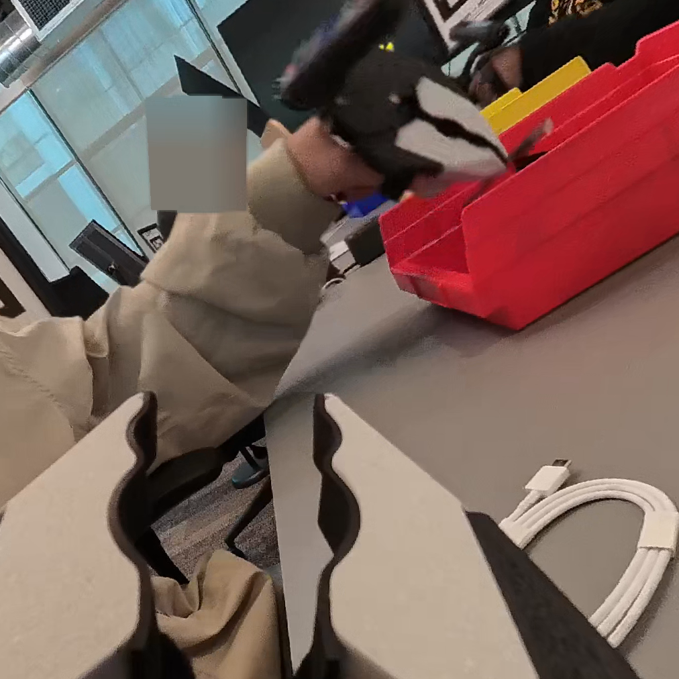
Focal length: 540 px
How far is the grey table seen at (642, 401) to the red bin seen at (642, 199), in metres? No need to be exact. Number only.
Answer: 0.19
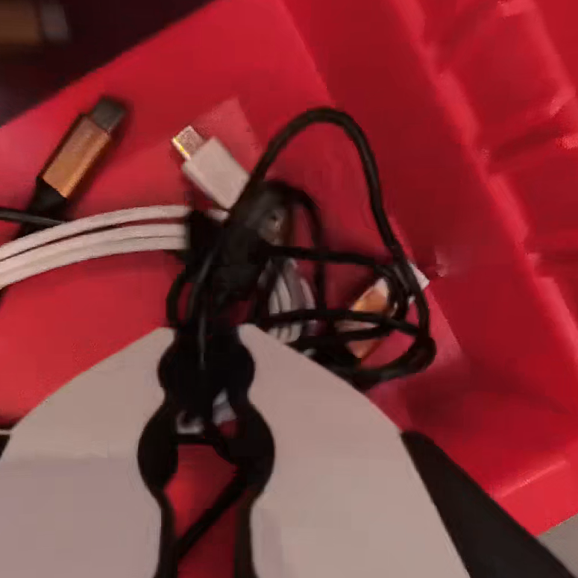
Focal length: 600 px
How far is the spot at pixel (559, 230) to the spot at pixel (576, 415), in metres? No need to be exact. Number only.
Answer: 0.05
